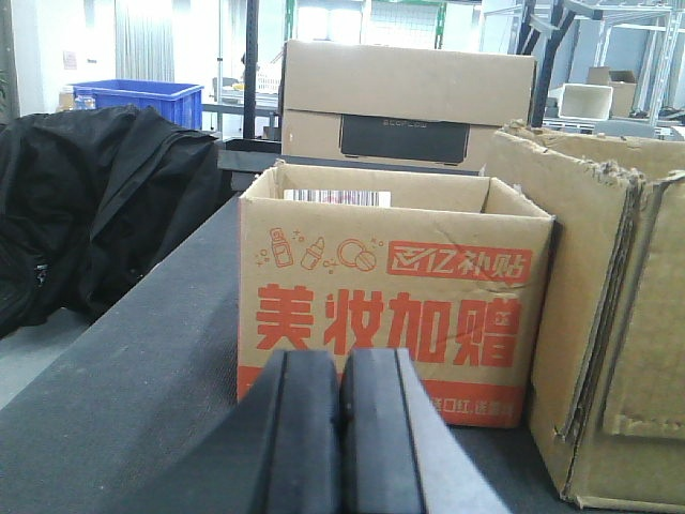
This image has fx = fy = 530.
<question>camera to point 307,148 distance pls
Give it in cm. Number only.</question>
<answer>114.0</answer>
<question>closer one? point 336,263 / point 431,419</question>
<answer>point 431,419</answer>
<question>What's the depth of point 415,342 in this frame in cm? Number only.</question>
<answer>34.3</answer>
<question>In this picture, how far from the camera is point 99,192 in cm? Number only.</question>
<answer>115.4</answer>
